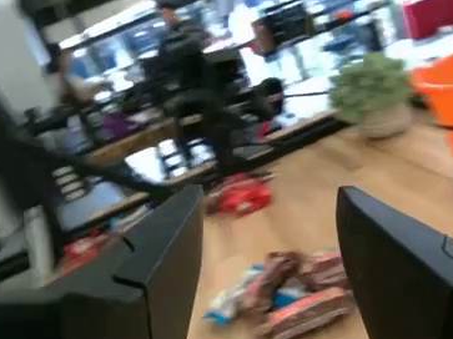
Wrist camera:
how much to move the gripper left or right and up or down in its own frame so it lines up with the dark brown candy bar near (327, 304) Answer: To line the gripper up with the dark brown candy bar near (327, 304) in its own frame, it should move 6.3 cm to the right and 20.1 cm down.
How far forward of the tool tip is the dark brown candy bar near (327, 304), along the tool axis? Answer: About 18.1 cm along the axis.
